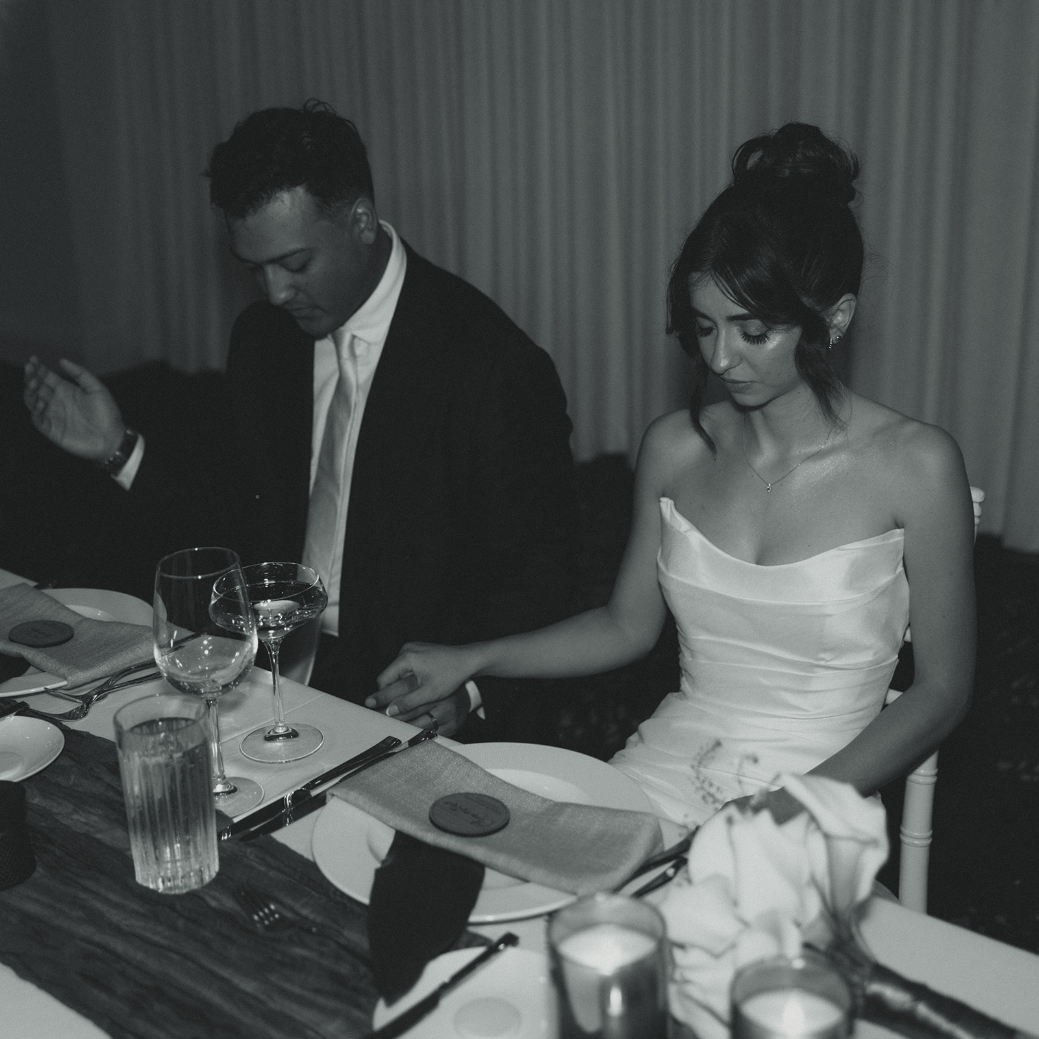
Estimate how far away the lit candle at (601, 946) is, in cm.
78.9
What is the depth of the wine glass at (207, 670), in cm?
131.1
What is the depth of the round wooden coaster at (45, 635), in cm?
175.2
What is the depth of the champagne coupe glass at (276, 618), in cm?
154.5
